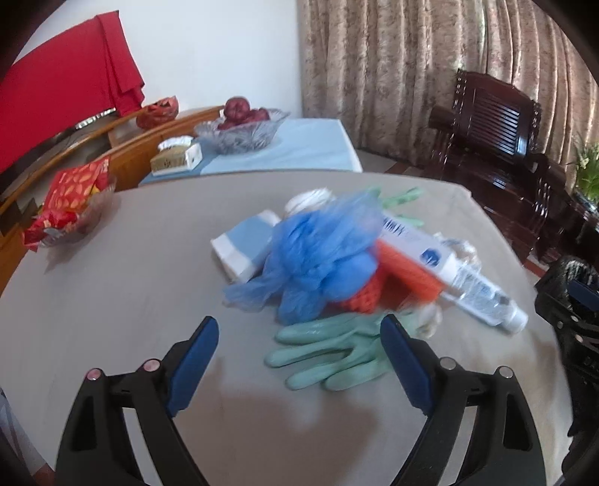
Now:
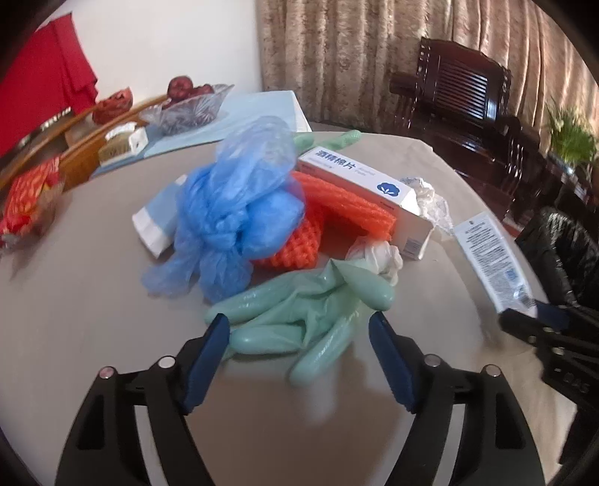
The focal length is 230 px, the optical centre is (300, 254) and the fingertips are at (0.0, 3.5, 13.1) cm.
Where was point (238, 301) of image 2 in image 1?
[307, 327]
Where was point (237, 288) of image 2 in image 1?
[308, 318]
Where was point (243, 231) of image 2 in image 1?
[327, 278]
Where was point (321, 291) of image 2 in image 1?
[374, 333]
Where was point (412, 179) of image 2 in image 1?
[457, 242]
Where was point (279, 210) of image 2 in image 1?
[359, 268]
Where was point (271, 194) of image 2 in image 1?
[356, 255]
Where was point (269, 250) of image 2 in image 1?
[344, 297]
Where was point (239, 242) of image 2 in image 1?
[322, 286]
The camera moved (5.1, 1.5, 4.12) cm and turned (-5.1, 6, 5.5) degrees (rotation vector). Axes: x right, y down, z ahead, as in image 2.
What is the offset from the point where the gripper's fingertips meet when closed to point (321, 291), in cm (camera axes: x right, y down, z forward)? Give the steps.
Same point in image 1: (374, 333)
Lens distortion: too large to triangulate
Depth ≈ 13.9 cm
Right of the camera = (x - centre x) × depth / focal length = (321 - 300) × 13.9 / 230 = 1.3 cm
Down from the camera = (y - centre y) × depth / focal length = (291 - 254) × 13.9 / 230 = 2.2 cm
From the fingertips = (right, down, depth) - fingertips = (1.3, 2.2, 13.9) - (0.0, 3.5, 13.1) = (1.3, -1.3, 0.8) cm
Would the fingertips close on that exact spot? maybe
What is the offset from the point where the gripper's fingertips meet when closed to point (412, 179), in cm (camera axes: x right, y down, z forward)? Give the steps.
Same point in image 1: (457, 242)
Lens distortion: too large to triangulate
Depth ≈ 20.1 cm
Right of the camera ≈ 11.2 cm
Down from the camera ≈ -7.5 cm
From the fingertips = (right, down, depth) - fingertips = (11.2, -7.5, 20.1) - (0.0, 3.5, 13.1) = (11.2, -11.0, 7.0) cm
Would the fingertips close on that exact spot? no
